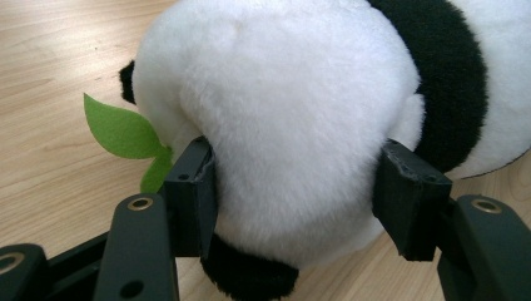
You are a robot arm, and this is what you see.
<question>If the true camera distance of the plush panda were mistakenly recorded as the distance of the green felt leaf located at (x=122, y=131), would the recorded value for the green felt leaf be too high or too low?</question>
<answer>Too low</answer>
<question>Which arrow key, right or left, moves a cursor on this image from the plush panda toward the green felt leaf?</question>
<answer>Left</answer>
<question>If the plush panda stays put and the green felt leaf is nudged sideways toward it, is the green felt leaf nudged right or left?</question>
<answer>Right</answer>
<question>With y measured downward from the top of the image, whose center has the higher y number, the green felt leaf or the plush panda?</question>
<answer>The green felt leaf</answer>
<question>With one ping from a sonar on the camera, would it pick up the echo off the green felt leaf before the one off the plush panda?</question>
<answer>No</answer>
